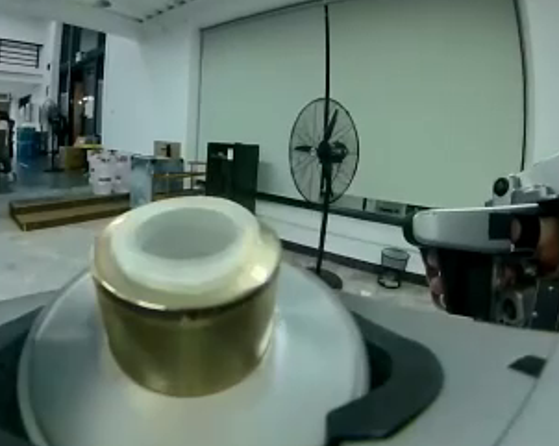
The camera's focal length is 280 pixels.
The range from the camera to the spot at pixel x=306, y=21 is 2.53 m.
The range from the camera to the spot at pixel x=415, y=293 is 2.41 m.
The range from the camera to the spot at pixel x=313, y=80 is 2.68 m.
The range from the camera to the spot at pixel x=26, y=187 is 2.84 m.
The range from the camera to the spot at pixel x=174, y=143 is 3.44 m.
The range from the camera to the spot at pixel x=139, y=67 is 3.51 m.
